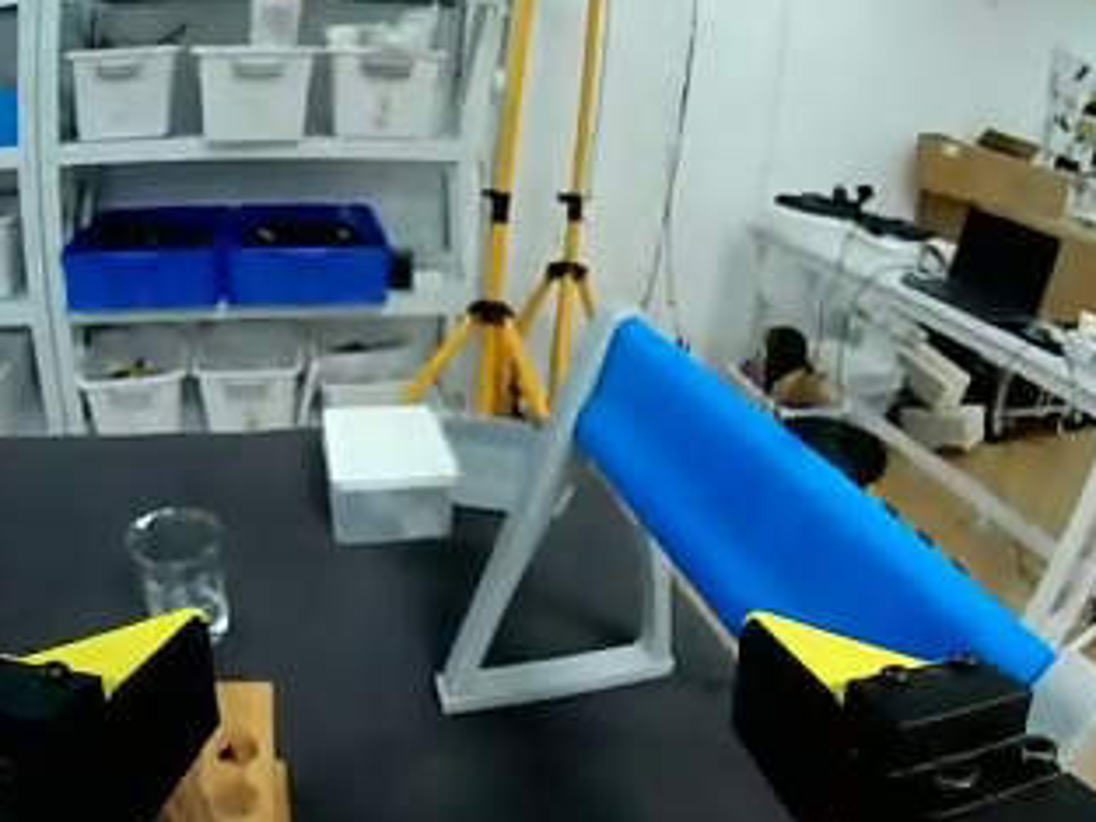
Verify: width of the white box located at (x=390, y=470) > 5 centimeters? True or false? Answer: True
